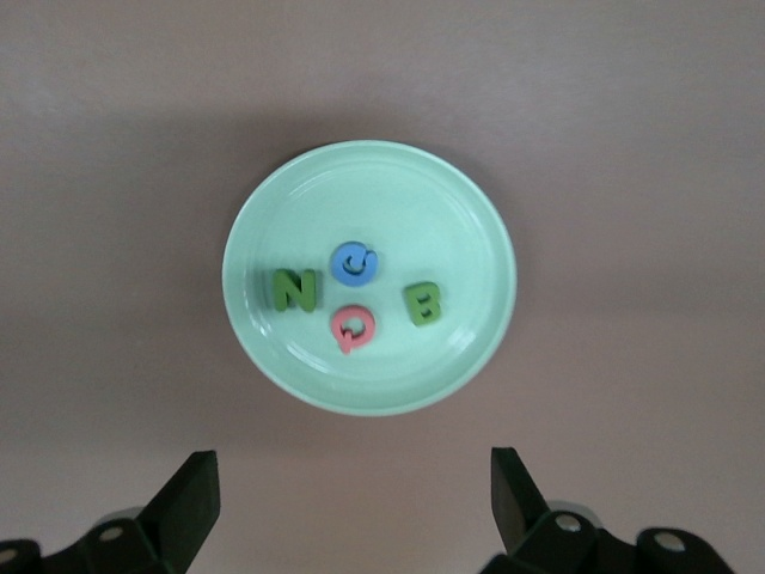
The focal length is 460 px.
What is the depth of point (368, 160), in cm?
30.2
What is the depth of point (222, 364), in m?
0.37
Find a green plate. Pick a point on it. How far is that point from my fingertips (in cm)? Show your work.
Where the fingertips would meet: at (354, 457), depth ~ 16.4 cm
Green plate: at (386, 196), depth ~ 31.5 cm
Forward = object depth - fingertip depth = 31.5 - 16.4 = 15.1 cm
Right of the fingertips ~ 1.2 cm
Down from the fingertips ~ -12.2 cm
Straight-line distance = sqrt(forward**2 + right**2 + down**2) = sqrt(15.1**2 + 1.2**2 + (-12.2)**2) = 19.4 cm
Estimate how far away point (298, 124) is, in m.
0.30
